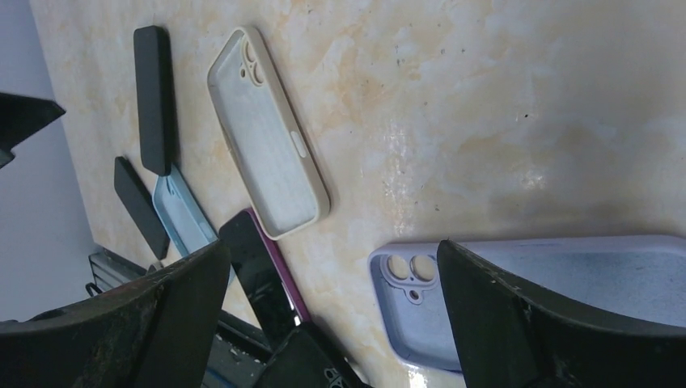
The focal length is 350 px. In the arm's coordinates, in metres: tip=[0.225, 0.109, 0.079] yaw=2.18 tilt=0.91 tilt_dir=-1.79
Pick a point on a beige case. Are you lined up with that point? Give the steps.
Beige case: at (268, 147)
Where the gripper would land if it went straight down: (414, 210)
Error right in the image ≈ -0.128 m
Error up in the image ≈ 0.026 m
Image right, in the arm's axes = (cos(yaw), sin(yaw)) = (cos(2.18), sin(2.18)) = (-0.572, 0.820)
Image up, in the arm's axes = (-sin(yaw), cos(yaw)) = (-0.820, -0.572)
Move = error right × image right + error up × image up = -0.128 × (-0.572, 0.820) + 0.026 × (-0.820, -0.572) = (0.052, -0.120) m
Target = tip + move = (0.225, 0.109) + (0.052, -0.120) = (0.277, -0.011) m
Distance to move = √(0.052² + (-0.120)²) = 0.131 m
Lined up (within 0.02 m)? 0.131 ≥ 0.02, so no
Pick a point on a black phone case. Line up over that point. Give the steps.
Black phone case: at (129, 187)
Where the gripper would land if it went straight down: (414, 210)
Error right in the image ≈ -0.422 m
Error up in the image ≈ -0.051 m (as if seen from straight overhead; perspective puts the point's pixel above the landing spot)
Image right, in the arm's axes = (cos(yaw), sin(yaw)) = (cos(2.18), sin(2.18)) = (-0.572, 0.820)
Image up, in the arm's axes = (-sin(yaw), cos(yaw)) = (-0.820, -0.572)
Move = error right × image right + error up × image up = -0.422 × (-0.572, 0.820) + (-0.051) × (-0.820, -0.572) = (0.283, -0.317) m
Target = tip + move = (0.225, 0.109) + (0.283, -0.317) = (0.508, -0.208) m
Distance to move = √(0.283² + (-0.317)²) = 0.425 m
Lined up before moving (within 0.02 m)? 0.425 ≥ 0.02, so no
